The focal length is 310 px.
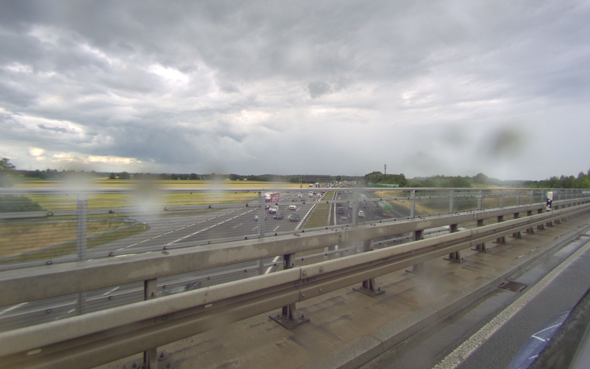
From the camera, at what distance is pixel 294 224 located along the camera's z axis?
2398 inches

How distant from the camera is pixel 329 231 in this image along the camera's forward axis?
1979 inches

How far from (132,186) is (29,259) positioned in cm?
3954

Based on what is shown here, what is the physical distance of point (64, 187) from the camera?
268 cm

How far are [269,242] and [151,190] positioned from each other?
4211cm

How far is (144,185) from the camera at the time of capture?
3.14 meters

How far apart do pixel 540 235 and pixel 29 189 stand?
10.8m

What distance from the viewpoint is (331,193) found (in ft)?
16.3

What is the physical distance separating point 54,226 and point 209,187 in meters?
64.2

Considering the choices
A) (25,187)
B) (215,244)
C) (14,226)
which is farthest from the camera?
(14,226)

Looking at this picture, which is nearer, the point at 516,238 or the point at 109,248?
the point at 516,238

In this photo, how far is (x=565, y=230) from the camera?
9.98 m

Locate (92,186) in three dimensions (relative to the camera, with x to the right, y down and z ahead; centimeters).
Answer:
(-186, 1, 284)

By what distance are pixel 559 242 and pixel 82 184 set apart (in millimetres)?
9918

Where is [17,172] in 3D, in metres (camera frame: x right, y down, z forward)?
(-56.23, -2.32, 62.41)

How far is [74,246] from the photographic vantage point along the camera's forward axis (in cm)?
3837

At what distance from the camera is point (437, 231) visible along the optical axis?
7.62 meters

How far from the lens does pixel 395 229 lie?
152 feet

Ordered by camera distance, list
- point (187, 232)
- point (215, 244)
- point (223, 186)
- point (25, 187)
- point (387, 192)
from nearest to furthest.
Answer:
point (25, 187) → point (223, 186) → point (387, 192) → point (215, 244) → point (187, 232)

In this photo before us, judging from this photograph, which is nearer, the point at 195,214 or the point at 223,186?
the point at 195,214

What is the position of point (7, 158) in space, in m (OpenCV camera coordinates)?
(-58.47, -4.99, 62.48)

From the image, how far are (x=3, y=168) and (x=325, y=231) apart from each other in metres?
66.3

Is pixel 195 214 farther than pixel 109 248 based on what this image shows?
No
